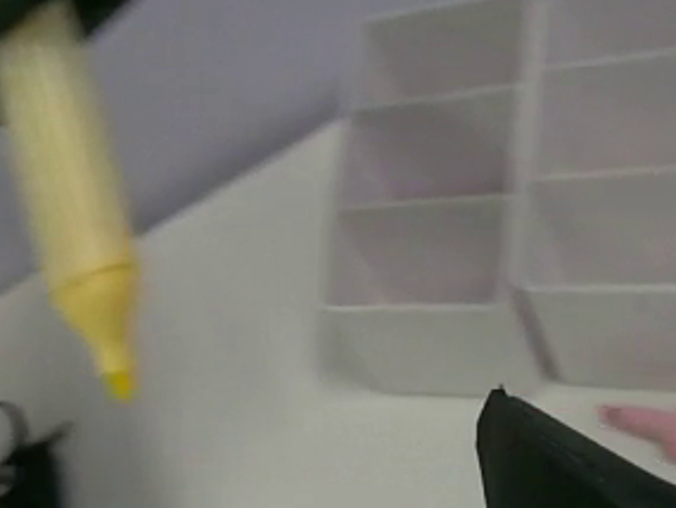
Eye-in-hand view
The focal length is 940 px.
Prompt: Compared to point [122, 240], how much farther from the lens is point [399, 264]?
Options: 19.7 centimeters | 13.0 centimeters | 29.8 centimeters
Response: 29.8 centimeters

Prompt: how far between point [257, 127] and point [100, 229]
Options: 88.6 centimeters | 53.5 centimeters
Response: 53.5 centimeters

Prompt: 200 centimeters — is point [224, 186] closer than that to the camera?
Options: Yes | No
Response: Yes

Prompt: For this image, determine the depth of point [105, 93].
Options: 115.3 centimeters | 65.8 centimeters
Response: 65.8 centimeters

Prompt: Point [122, 240] is how far from point [399, 264]?
Options: 14.2 centimeters | 30.7 centimeters
Response: 30.7 centimeters

Prompt: Between point [340, 183] and point [105, 93], what's the distance?
Options: 15.6 centimeters | 26.0 centimeters
Response: 26.0 centimeters

Prompt: Work out whether point [340, 183] or point [100, 229] is the more distant one.
Options: point [340, 183] | point [100, 229]
Response: point [340, 183]

